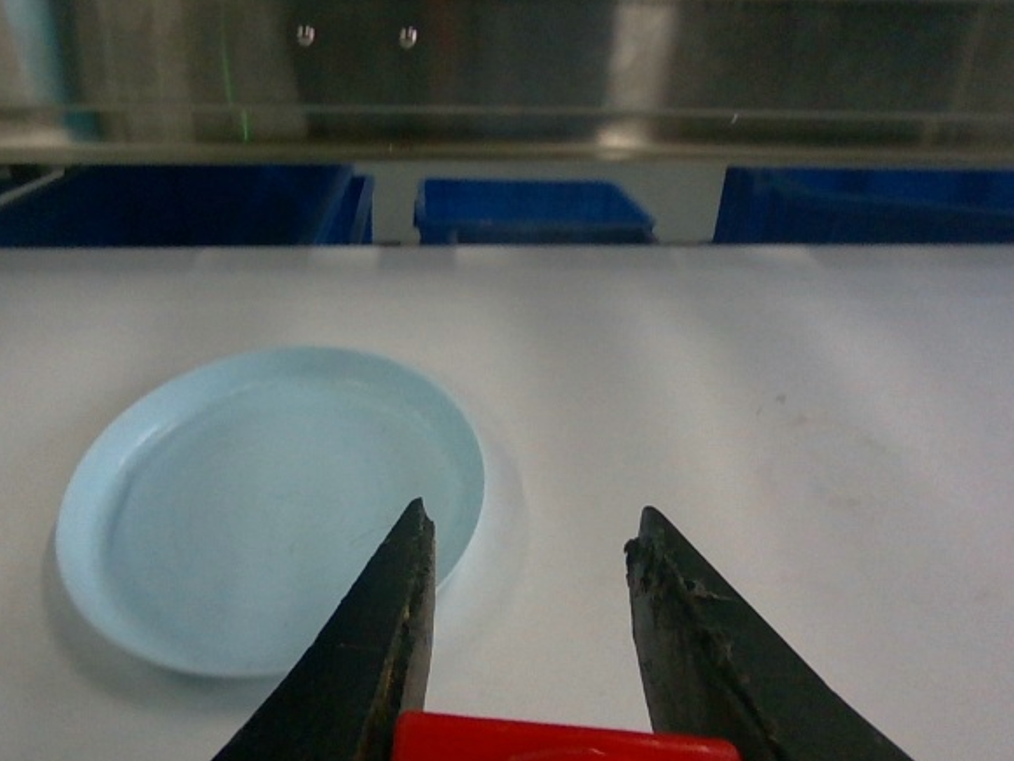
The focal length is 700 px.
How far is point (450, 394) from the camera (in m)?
0.358
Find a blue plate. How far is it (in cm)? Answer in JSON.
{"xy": [270, 502], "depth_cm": 32.1}
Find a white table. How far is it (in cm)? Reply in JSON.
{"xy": [803, 390], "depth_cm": 41.4}
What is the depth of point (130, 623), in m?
0.263
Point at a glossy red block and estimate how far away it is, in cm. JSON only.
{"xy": [569, 744], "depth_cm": 6.3}
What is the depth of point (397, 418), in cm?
36.4
